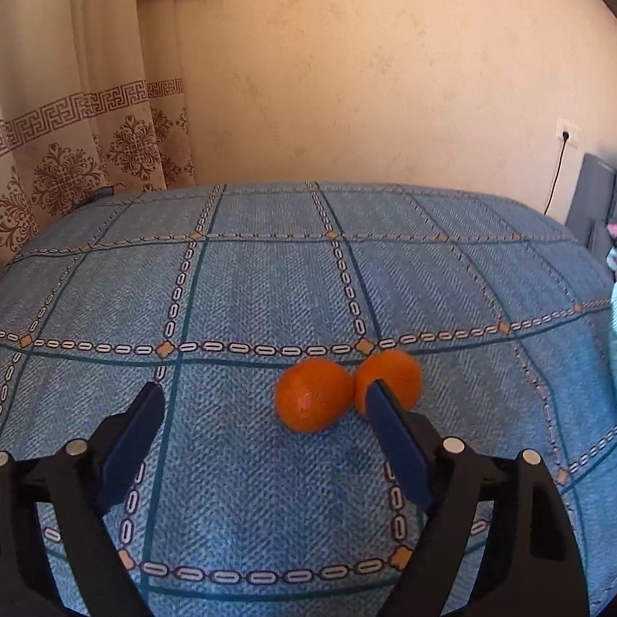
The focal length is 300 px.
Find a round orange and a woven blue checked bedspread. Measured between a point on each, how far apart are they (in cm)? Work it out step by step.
Round orange: pixel (315, 389), depth ≈ 12.9 cm
Woven blue checked bedspread: pixel (201, 292), depth ≈ 21.5 cm
Gap in the image plane ≈ 8.3 cm
Depth gap = 21.5 - 12.9 = 8.6 cm
Straight-line distance = √(gap in the image plane² + depth gap²) = √(8.3² + 8.6²) = 12.0 cm
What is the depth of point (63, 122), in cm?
32.5
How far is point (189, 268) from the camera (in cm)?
23.6
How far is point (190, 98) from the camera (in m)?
0.769
